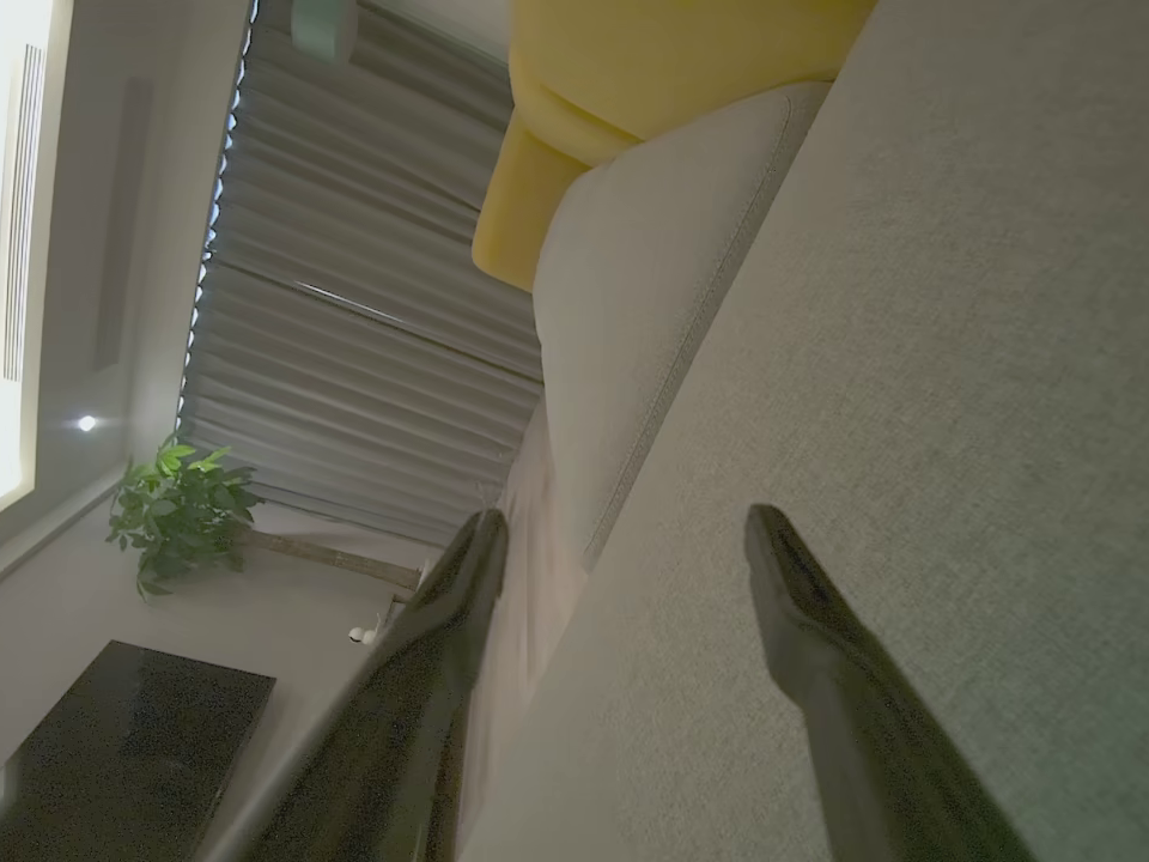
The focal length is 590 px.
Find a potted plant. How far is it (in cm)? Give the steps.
Position in the image: (182, 518)
Opposite edges: (163, 594), (196, 459)
Size in the image = √((196 − 163)² + (594 − 459)²) = 139 px
True size ≈ 71.1 cm
Depth = focal length × true size / size in the image = 590 × 71.1 / 139 = 301.8 cm
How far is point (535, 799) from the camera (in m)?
0.38
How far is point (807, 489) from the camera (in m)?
0.22
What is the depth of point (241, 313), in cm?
344.7
